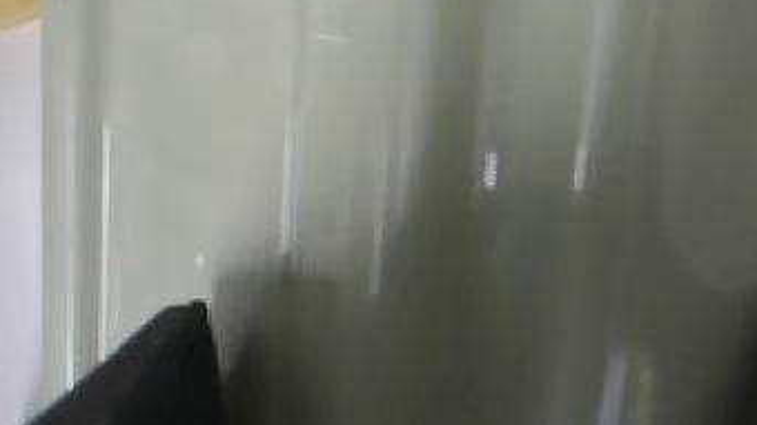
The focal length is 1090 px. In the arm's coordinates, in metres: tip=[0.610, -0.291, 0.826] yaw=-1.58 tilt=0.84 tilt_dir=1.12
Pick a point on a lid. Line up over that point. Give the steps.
Lid: pixel (433, 99)
Where the gripper would land: (491, 375)
Error right in the image ≈ 0.008 m (measured in the arm's xy plane; from this camera angle, the point appears left of the landing spot)
Error up in the image ≈ 0.032 m
Image right, in the arm's axes = (cos(yaw), sin(yaw)) = (cos(-1.58), sin(-1.58)) = (-0.009, -1.000)
Image up, in the arm's axes = (-sin(yaw), cos(yaw)) = (1.000, -0.009)
Move = error right * image right + error up * image up = 0.008 * (-0.009, -1.000) + 0.032 * (1.000, -0.009) = (0.032, -0.008) m
Target = tip + move = (0.610, -0.291) + (0.032, -0.008) = (0.642, -0.299) m
Length of the move = sqrt(0.032^2 + (-0.008)^2) = 0.033 m
Lined up before moving (within 0.02 m)? 0.033 >= 0.02, so no
